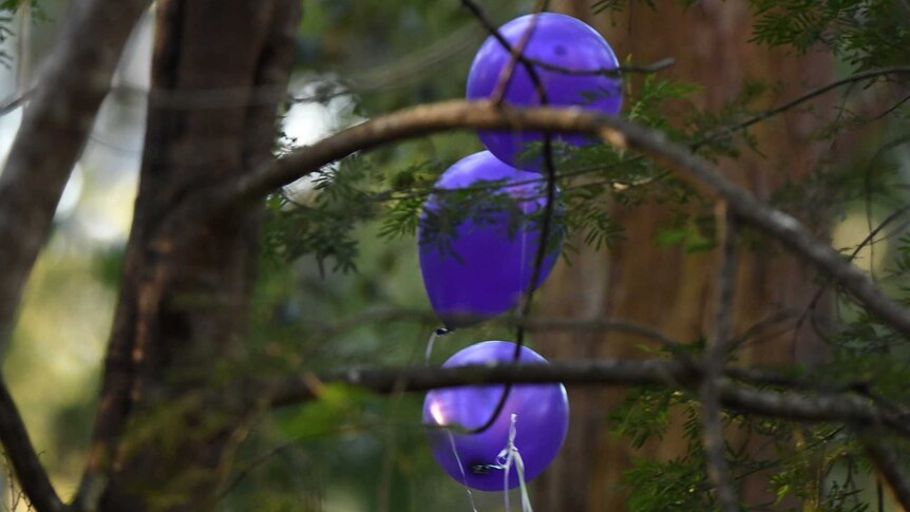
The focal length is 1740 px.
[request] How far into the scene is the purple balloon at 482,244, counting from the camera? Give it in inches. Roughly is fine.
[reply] 113 inches
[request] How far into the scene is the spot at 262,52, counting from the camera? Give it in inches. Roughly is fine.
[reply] 103 inches
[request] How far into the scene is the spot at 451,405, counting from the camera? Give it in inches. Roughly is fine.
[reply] 106 inches
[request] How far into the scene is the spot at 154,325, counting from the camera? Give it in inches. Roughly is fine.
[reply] 99 inches
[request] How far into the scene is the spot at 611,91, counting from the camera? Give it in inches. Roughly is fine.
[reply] 103 inches
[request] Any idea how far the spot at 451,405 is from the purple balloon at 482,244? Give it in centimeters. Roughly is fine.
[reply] 31 centimeters
